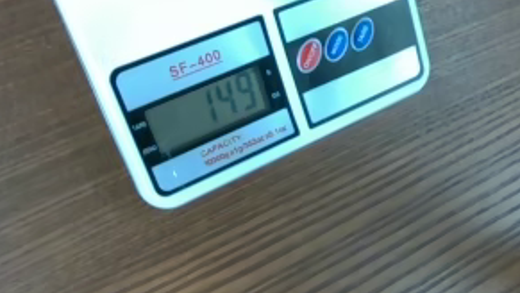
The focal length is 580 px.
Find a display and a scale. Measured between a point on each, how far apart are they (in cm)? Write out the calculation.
Display: pixel (197, 117), depth ≈ 23.9 cm
Scale: pixel (243, 58), depth ≈ 24.3 cm
Offset across the image ≈ 3.1 cm
Depth offset = 24.3 - 23.9 = 0.4 cm
Distance = sqrt(offset across the image^2 + depth offset^2) = sqrt(3.1^2 + 0.4^2) = 3.1 cm
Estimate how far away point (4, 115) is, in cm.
22.5
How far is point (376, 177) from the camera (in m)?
0.30
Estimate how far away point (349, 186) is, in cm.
29.1
